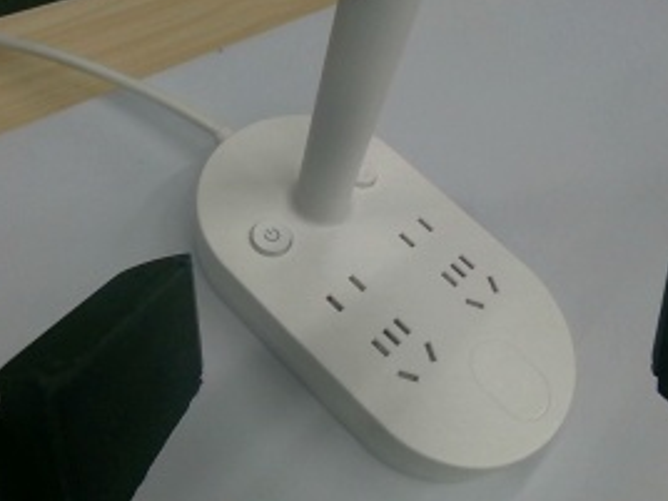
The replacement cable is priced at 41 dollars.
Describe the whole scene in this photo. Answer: A white device with power sockets, a button and an upright tubular post sits on a pale surface, with a white cable running from its back. Light wood shows in the upper left corner. Dark gripper parts are visible at the left and right edges.
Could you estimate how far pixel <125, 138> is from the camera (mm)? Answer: Roughly 262 mm.
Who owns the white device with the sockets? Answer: The photo can't show who owns it, so I can't tell.
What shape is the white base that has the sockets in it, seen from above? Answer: It is an elongated oval with rounded ends.
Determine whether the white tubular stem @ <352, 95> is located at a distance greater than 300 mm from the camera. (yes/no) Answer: No.
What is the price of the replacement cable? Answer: 41 dollars
